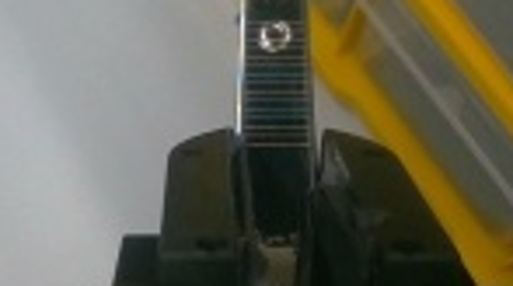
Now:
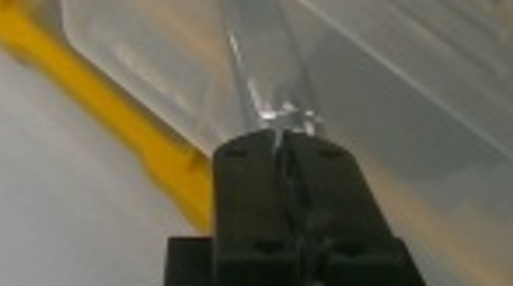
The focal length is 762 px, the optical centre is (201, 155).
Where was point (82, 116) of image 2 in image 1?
hidden
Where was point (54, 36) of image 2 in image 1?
[384, 92]
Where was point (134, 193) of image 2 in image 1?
hidden
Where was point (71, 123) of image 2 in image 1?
hidden
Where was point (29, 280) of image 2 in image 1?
out of view
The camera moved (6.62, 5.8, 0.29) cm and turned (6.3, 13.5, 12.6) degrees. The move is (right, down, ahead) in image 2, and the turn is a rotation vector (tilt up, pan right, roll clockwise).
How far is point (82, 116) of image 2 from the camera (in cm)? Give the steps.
Match in image 1: hidden, so can't triangulate
Depth ≈ 37.5 cm
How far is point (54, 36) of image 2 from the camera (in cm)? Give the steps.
Match in image 1: (384, 92)
Lens distortion: small
Corrected for the turn = (384, 92) rotated by (-6.3, -13.5, -12.6) degrees = (193, 158)
Parallax in x = 193 - 54 = 139 px
Pixels from centre = 193 - 201 = -8 px
Depth = (focal length × move right - pixels from centre × move ahead) / parallax = (762 × 6.62 - (-8) × 0.29) / 139 = (5044.44 - (-2.32)) / 139 = 5046.76 / 139 = 36.3 cm
